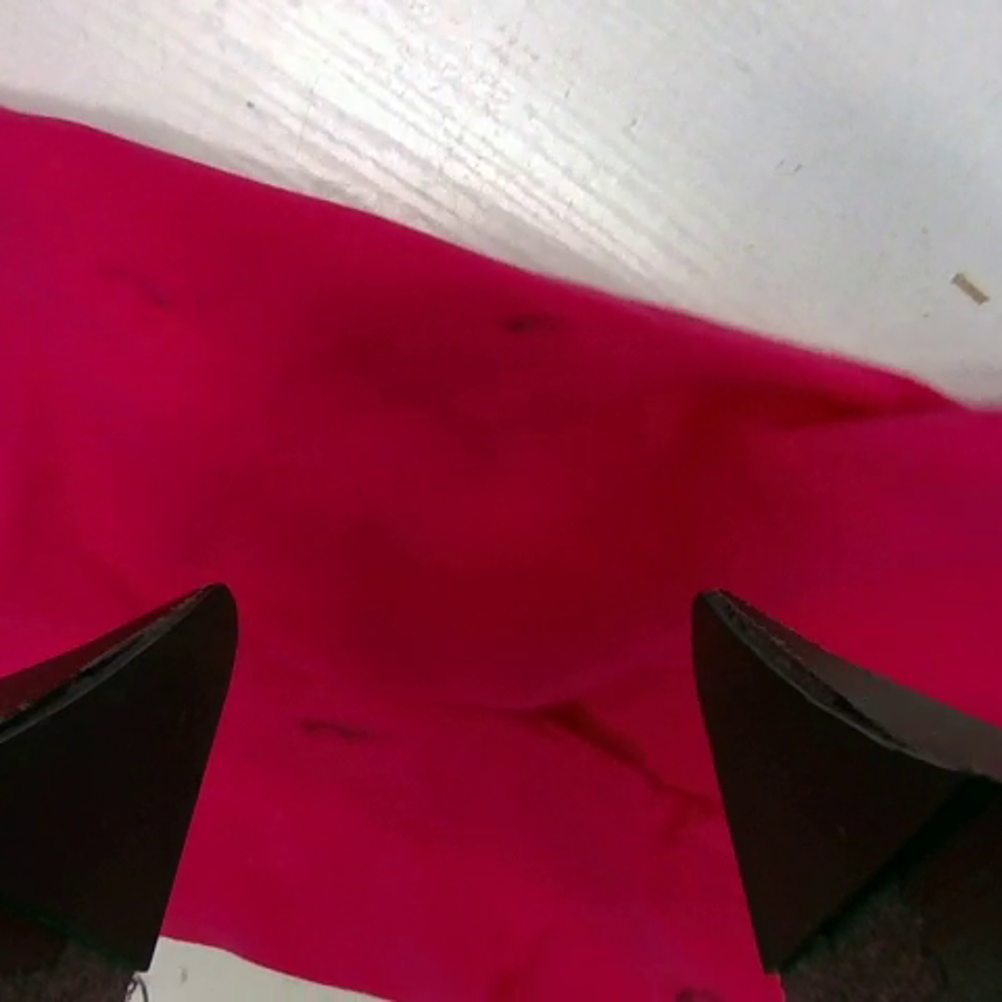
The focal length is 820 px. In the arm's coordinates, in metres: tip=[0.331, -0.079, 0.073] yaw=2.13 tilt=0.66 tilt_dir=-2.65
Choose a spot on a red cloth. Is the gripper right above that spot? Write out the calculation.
Red cloth: at (456, 543)
Spot straight below the gripper: (463, 532)
Error right in the picture ≈ -0.002 m
Error up in the picture ≈ -0.003 m
Picture right, in the arm's axes = (cos(yaw), sin(yaw)) = (cos(2.13), sin(2.13)) = (-0.531, 0.848)
Picture up, in the arm's axes = (-sin(yaw), cos(yaw)) = (-0.848, -0.531)
Move = error right * picture right + error up * picture up = -0.002 * (-0.531, 0.848) + (-0.003) * (-0.848, -0.531) = (0.004, 0.000) m
Target = tip + move = (0.331, -0.079) + (0.004, 0.000) = (0.335, -0.079) m
Distance to move = sqrt(0.004^2 + 0.000^2) = 0.004 m
Lined up (within 0.02 m)? 0.004 < 0.02, so yes
